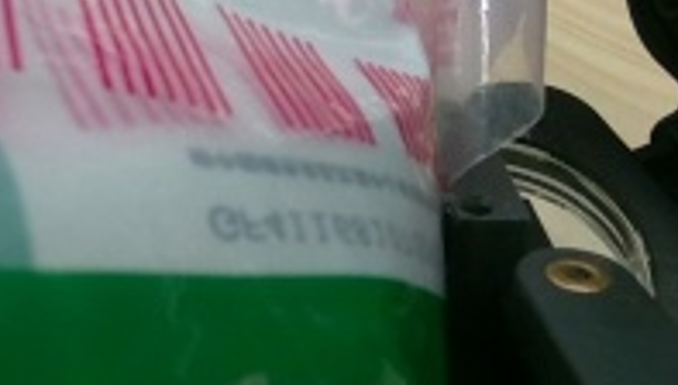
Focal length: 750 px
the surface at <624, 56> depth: 26.9 centimeters
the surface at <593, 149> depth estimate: 12.6 centimeters
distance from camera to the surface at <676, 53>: 13.1 centimeters
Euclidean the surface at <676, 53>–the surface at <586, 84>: 13.5 centimeters
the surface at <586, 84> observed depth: 26.2 centimeters
